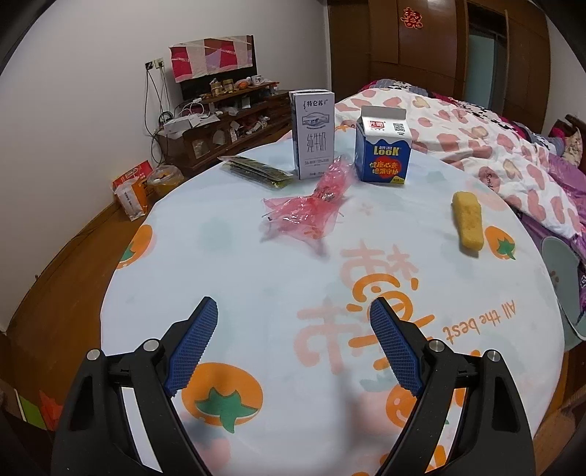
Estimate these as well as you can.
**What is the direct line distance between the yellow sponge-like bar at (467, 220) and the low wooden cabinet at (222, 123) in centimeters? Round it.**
Approximately 184 centimeters.

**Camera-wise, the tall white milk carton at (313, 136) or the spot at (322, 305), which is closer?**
The spot at (322, 305).

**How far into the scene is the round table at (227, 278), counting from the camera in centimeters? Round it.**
Approximately 21 centimeters.

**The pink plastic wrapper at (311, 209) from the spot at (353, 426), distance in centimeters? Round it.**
Approximately 20 centimeters.

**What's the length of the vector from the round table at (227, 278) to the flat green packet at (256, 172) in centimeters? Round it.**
Approximately 17 centimeters.

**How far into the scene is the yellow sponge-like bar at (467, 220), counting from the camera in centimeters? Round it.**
Approximately 21 centimeters.

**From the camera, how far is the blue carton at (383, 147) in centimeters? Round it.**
Approximately 28 centimeters.

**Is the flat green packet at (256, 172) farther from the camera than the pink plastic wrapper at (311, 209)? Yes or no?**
Yes.

